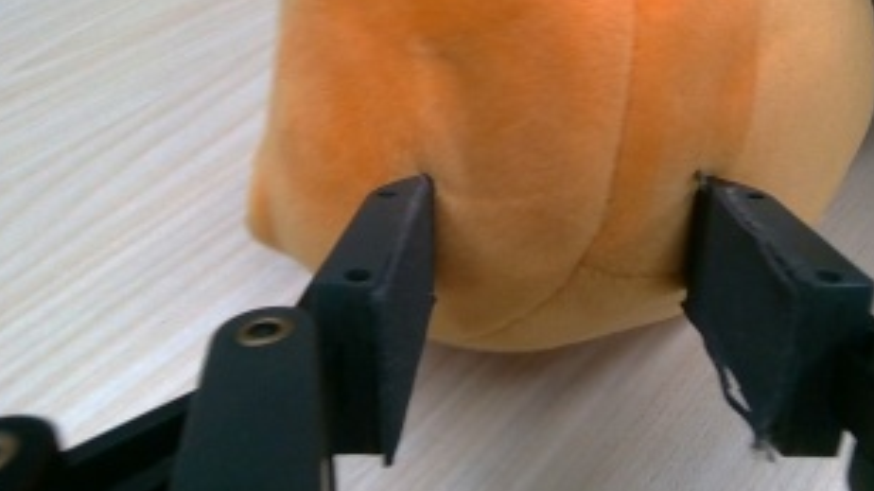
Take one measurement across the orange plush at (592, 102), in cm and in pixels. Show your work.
Actual size ≈ 12.1 cm
Endpoints: (273, 102), (872, 102)
Apparent size = 872 − 273 = 599 px
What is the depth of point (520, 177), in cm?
9.9
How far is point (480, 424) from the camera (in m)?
0.148
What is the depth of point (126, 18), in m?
0.250
